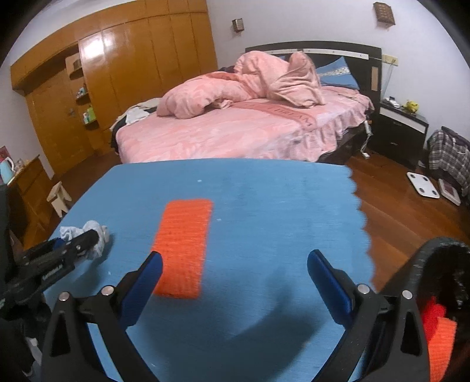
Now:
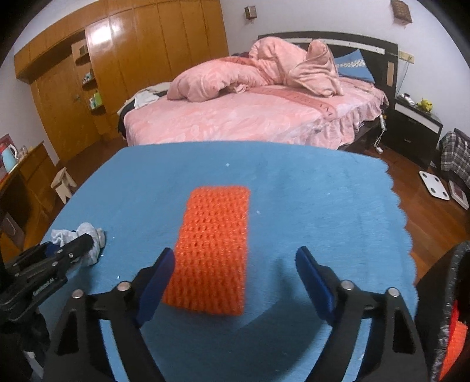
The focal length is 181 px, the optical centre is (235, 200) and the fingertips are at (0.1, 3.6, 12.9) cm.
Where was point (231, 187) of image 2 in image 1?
[197, 199]
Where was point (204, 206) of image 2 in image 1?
[175, 215]
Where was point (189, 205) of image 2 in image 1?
[164, 215]
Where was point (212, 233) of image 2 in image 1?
[179, 236]
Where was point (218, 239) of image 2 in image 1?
[182, 241]
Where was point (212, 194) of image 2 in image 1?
[182, 206]
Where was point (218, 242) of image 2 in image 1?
[183, 243]
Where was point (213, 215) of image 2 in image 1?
[181, 222]
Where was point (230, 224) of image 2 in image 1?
[193, 229]
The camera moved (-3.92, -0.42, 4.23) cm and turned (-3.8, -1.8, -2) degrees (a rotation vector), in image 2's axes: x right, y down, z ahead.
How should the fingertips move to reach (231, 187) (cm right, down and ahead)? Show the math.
In image 1: (197, 199)
Lens distortion: small
Without the rotation = (197, 199) rotated by (3.8, 1.8, 2) degrees = (203, 186)
Disparity in x = 203 - 231 = -28 px
Pixels from centre = 203 - 235 = -32 px
Depth = (focal length × move right - pixels from centre × move ahead) / disparity = (181 × (-3.92) - (-32) × 4.23) / (-28) = (-709.52 - (-135.36)) / (-28) = -574.16 / (-28) = 20.5 cm
Right of the camera = (x - centre x) × depth / focal length = (231 - 235) × 20.5 / 181 = -0.5 cm
Down from the camera = (y - centre y) × depth / focal length = (187 - 200) × 20.5 / 181 = -1.5 cm
Offset = (right, down, depth) - fingertips = (-0.5, -1.5, 20.5) - (0.1, 3.6, 12.9) = (-0.6, -5.1, 7.6) cm
If I closed now, would that point be between the fingertips? no
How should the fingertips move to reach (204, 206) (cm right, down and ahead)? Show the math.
In image 1: (175, 215)
Lens distortion: too large to triangulate
Estimated depth ≈ 19.0 cm
Right of the camera = (x - centre x) × depth / focal length = (204 - 235) × 19.0 / 181 = -3.3 cm
Down from the camera = (y - centre y) × depth / focal length = (206 - 200) × 19.0 / 181 = 0.6 cm
Offset = (right, down, depth) - fingertips = (-3.3, 0.6, 19.0) - (0.1, 3.6, 12.9) = (-3.4, -3.0, 6.1) cm
If I closed now, would that point be between the fingertips? no
